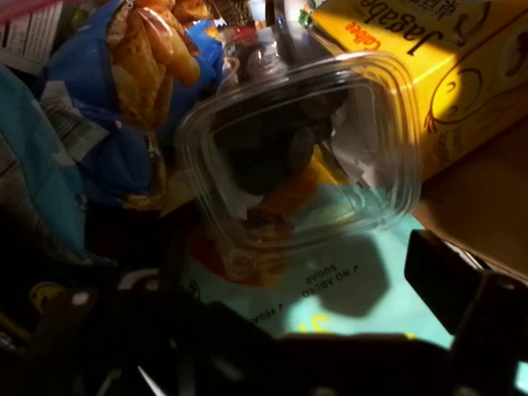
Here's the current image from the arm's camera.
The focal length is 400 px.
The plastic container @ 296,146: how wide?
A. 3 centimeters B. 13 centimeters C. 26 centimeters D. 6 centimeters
B
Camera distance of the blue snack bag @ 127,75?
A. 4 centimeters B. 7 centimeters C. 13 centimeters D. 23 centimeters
D
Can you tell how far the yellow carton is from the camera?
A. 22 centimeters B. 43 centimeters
A
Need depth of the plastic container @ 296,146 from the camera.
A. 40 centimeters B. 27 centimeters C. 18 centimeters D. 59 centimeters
B
